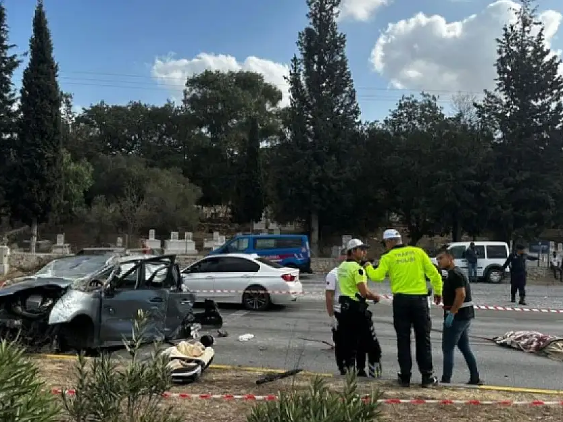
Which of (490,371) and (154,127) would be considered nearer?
(490,371)

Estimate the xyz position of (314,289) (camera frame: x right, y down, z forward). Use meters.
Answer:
(1.16, 2.78, 20.03)

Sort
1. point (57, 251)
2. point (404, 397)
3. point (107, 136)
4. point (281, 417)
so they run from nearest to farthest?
point (281, 417) → point (404, 397) → point (57, 251) → point (107, 136)

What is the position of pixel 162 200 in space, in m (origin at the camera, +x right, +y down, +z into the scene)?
(-9.02, -0.82, 42.75)

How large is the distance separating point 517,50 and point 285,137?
17558mm

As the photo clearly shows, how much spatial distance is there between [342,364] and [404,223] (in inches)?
1575

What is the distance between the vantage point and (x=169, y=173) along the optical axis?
47182 millimetres

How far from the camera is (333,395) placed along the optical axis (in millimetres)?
3373

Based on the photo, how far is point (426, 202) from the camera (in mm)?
39812

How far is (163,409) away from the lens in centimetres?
482

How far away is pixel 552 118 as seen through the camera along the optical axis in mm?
38900

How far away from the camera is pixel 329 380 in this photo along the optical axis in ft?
21.1

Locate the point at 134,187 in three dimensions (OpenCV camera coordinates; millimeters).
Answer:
(-11901, -1911, 45490)

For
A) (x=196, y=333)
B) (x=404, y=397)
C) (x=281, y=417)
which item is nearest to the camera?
(x=281, y=417)

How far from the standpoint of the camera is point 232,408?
5.33 metres

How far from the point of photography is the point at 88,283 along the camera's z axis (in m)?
8.07

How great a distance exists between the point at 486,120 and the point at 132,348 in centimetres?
4112

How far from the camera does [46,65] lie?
38.6m

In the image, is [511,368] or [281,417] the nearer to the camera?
[281,417]

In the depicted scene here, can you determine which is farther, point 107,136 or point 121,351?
point 107,136

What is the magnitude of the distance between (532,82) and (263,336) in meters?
35.3

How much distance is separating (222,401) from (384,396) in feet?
5.27

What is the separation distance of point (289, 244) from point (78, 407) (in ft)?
70.0
